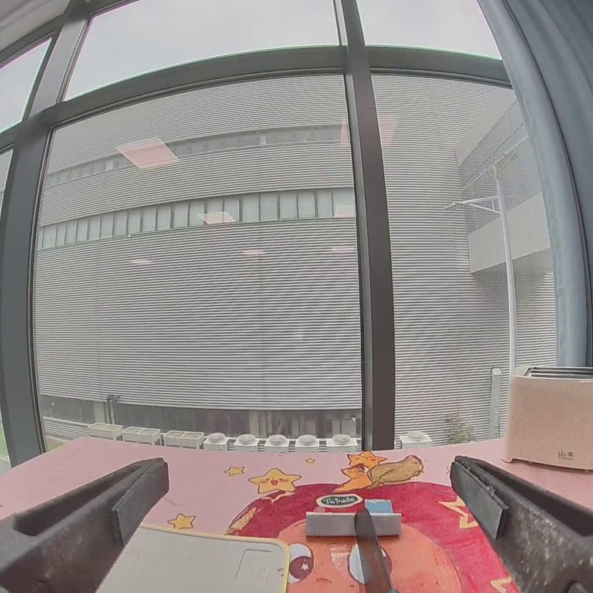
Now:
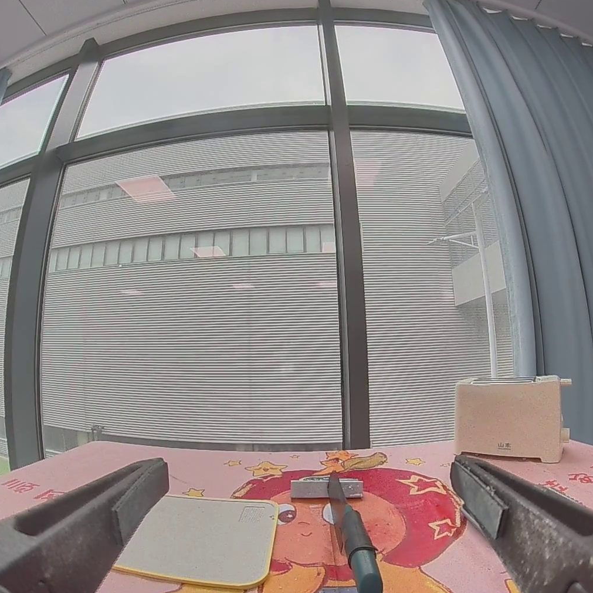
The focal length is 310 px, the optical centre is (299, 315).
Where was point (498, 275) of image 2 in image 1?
[540, 243]
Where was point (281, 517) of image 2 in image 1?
[294, 568]
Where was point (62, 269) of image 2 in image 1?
[52, 241]
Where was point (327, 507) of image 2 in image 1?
[354, 550]
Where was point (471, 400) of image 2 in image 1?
[527, 397]
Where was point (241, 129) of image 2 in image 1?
[245, 75]
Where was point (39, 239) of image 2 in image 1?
[28, 209]
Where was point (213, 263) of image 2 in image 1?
[223, 229]
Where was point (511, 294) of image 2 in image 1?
[558, 263]
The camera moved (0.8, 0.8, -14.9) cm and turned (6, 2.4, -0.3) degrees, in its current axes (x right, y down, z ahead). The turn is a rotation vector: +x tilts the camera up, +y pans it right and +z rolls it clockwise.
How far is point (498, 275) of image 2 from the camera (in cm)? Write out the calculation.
Match in image 1: (540, 243)
Lens distortion: too large to triangulate
Depth ≈ 108.0 cm
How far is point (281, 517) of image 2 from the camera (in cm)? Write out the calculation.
Match in image 1: (294, 568)
Lens distortion: too large to triangulate
Depth ≈ 39.9 cm
